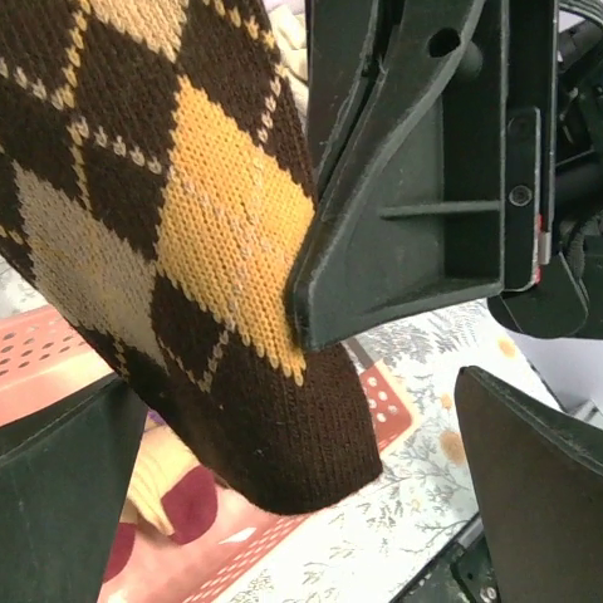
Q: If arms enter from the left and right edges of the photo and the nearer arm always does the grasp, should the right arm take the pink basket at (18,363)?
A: No.
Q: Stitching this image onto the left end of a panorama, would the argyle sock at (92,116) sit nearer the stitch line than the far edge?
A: No.
